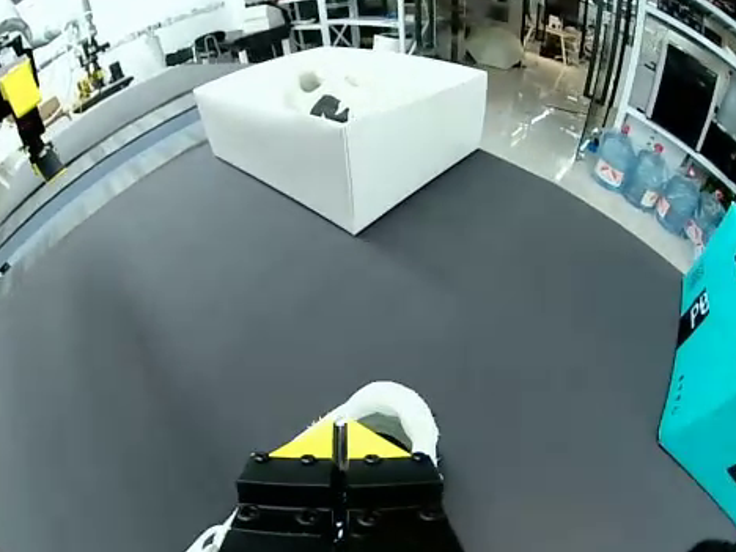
Q: Answer this for the image: pixel [581, 532] closer to the camera than pixel [551, 90]?
A: Yes
Q: Along the viewing direction, how far away is pixel [505, 343]? Round it.
A: 11 in
Q: How far do you reckon pixel [551, 90] is from pixel [505, 343]? Round it.
A: 176 in
Q: Work out which of pixel [299, 242] and pixel [390, 530] is closer to the camera.
A: Pixel [390, 530]
Q: Pixel [592, 186]: how much farther than pixel [417, 136]? Round it.
A: 58 in
